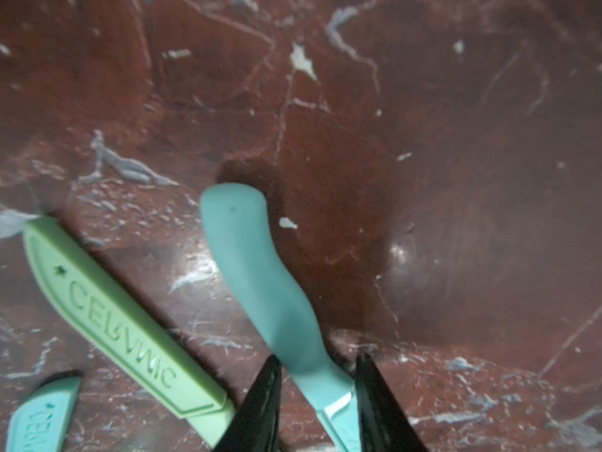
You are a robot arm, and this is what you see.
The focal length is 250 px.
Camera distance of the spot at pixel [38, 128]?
about 72 mm
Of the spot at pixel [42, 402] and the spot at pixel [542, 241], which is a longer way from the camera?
the spot at pixel [42, 402]
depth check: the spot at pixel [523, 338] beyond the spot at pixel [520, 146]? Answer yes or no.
yes
